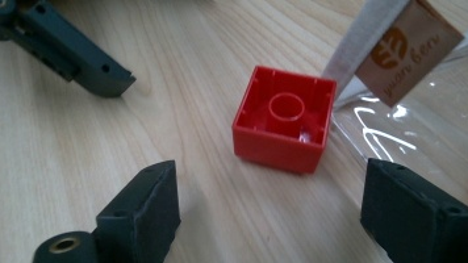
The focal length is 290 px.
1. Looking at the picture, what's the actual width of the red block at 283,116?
The true width of the red block at 283,116 is 31 mm.
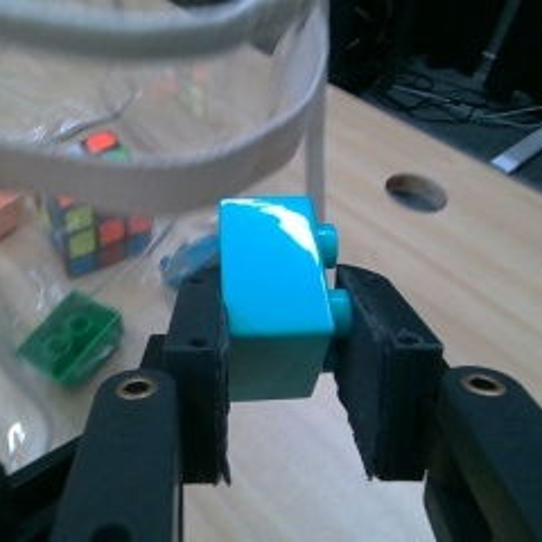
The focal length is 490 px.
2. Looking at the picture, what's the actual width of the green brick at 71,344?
The true width of the green brick at 71,344 is 45 mm.
